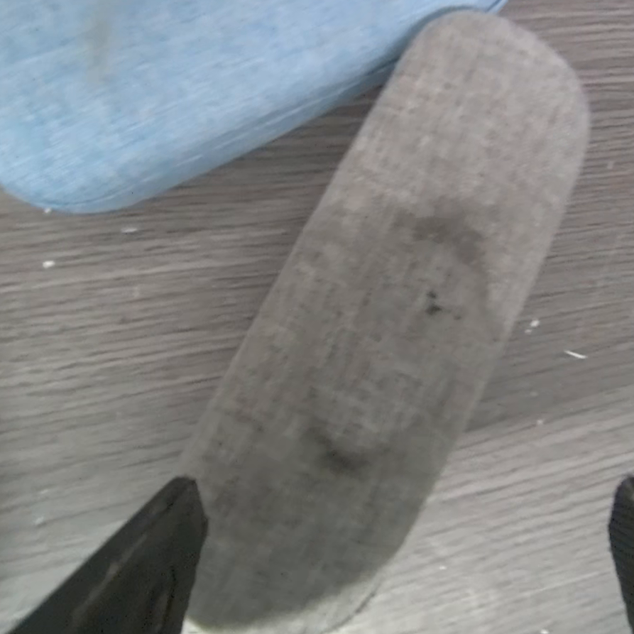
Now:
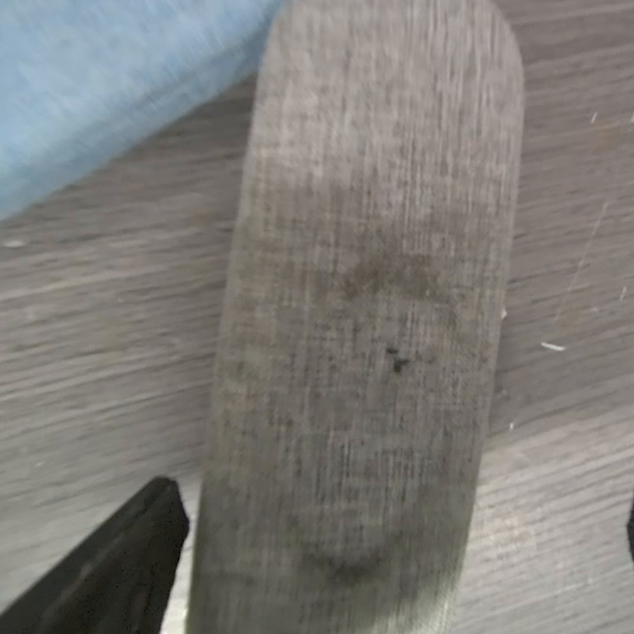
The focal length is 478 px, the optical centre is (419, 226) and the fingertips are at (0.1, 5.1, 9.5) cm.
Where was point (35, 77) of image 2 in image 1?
[191, 90]
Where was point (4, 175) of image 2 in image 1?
[149, 166]
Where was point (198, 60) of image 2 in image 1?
[313, 89]
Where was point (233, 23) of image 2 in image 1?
[344, 63]
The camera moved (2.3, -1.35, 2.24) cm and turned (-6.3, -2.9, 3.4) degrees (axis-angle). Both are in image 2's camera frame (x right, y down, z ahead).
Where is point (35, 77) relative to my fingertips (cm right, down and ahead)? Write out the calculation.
In image 1: (191, 90)
Lens distortion: small
With the camera's turn undone = (191, 90) rotated by (6.3, 2.9, -3.4) degrees = (203, 49)
Disparity in x = 203 - 35 = 168 px
Pixels from centre = 203 - 419 = -216 px
Depth = (focal length · move right - pixels from centre · move ahead) / disparity = (478 · 2.3 - (-216) · 2.24) / 168 = (1099.4 - (-483.84)) / 168 = 1583.24 / 168 = 9.4 cm
Right of the camera ≈ -7.6 cm
Down from the camera ≈ -2.7 cm
Offset = (right, down, depth) - fingertips = (-7.6, -2.7, 9.4) - (0.1, 5.1, 9.5) = (-7.7, -7.8, -0.1) cm
If I closed now, would that point be between the fingertips? no
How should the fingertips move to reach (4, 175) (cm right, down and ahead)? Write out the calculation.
In image 1: (149, 166)
Lens distortion: small
With the camera's turn undone = (149, 166) rotated by (6.3, 2.9, -3.4) degrees = (171, 129)
Disparity in x = 171 - 4 = 167 px
Pixels from centre = 171 - 419 = -248 px
Depth = (focal length · move right - pixels from centre · move ahead) / disparity = (478 · 2.3 - (-248) · 2.24) / 167 = (1099.4 - (-555.52)) / 167 = 1654.92 / 167 = 9.9 cm
Right of the camera = (x - centre x) · depth / focal length = (4 - 419) · 9.9 / 478 = -8.6 cm
Down from the camera = (y - centre y) · depth / focal length = (175 - 226) · 9.9 / 478 = -1.1 cm
Offset = (right, down, depth) - fingertips = (-8.6, -1.1, 9.9) - (0.1, 5.1, 9.5) = (-8.7, -6.2, 0.4) cm
If I closed now, would that point be between the fingertips? no
